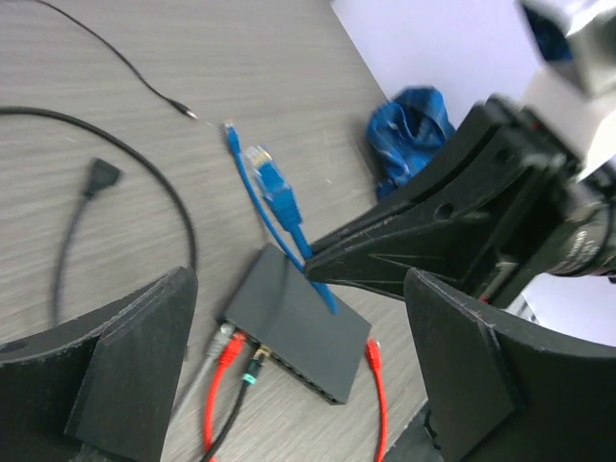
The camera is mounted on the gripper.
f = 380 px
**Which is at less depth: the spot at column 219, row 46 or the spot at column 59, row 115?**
spot at column 59, row 115

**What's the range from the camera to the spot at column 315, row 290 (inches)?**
16.5

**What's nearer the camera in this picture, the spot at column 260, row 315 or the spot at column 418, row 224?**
spot at column 418, row 224

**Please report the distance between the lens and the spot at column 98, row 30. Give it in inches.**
16.5

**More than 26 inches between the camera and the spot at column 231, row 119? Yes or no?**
No

